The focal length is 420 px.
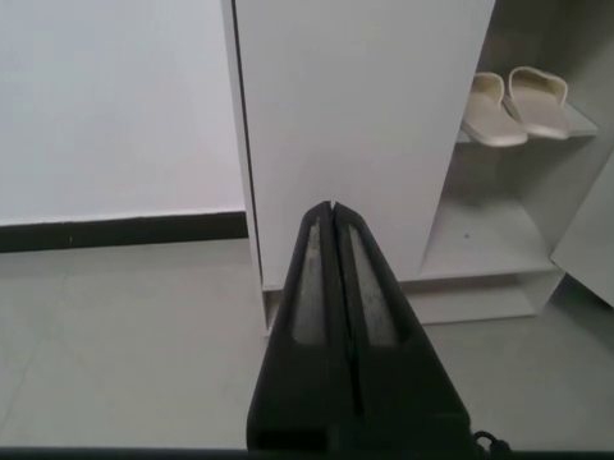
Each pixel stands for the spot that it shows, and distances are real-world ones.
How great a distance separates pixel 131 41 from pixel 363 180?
39.2 centimetres

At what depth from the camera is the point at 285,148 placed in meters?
0.434

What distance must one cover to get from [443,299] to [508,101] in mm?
330

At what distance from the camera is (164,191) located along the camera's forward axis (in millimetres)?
738

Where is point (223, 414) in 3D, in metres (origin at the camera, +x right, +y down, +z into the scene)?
(-0.121, 0.267, 0.592)

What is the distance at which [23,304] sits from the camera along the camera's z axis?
0.705 meters

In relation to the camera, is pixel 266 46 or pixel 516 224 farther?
pixel 516 224

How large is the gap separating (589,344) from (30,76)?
3.162ft

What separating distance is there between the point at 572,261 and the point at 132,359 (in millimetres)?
673

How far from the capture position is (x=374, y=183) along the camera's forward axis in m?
0.478

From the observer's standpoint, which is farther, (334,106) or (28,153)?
(28,153)

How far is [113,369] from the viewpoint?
63.1 cm

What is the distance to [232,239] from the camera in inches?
31.79

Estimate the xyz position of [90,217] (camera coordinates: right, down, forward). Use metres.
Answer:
(-0.400, -0.023, 0.753)

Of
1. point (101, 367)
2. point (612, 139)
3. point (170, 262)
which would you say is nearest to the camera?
point (612, 139)

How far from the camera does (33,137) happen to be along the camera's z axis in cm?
64.9

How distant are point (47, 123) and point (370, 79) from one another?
52.6 cm

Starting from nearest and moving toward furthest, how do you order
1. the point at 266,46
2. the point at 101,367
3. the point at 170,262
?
the point at 266,46 → the point at 101,367 → the point at 170,262

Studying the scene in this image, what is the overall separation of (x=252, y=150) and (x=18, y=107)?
17.32 inches

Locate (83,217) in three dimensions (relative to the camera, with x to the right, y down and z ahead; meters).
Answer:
(-0.411, -0.023, 0.751)

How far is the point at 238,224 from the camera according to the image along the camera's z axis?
790mm

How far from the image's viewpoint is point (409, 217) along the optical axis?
1.713 feet

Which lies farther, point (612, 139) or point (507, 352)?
point (507, 352)
